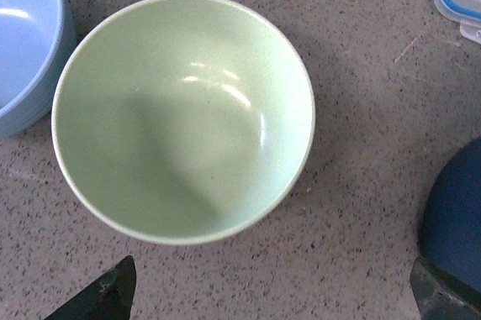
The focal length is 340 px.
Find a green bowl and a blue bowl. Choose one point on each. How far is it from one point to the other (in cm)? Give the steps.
Green bowl: at (184, 102), depth ≈ 22.7 cm
Blue bowl: at (22, 31), depth ≈ 23.6 cm
Difference in the image plane ≈ 12.9 cm
Depth difference = 23.6 - 22.7 = 0.9 cm
Total distance = √(difference in the image plane² + depth difference²) = √(12.9² + 0.9²) = 12.9 cm
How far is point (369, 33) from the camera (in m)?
0.24
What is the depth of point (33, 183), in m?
0.22
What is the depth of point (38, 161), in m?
0.22
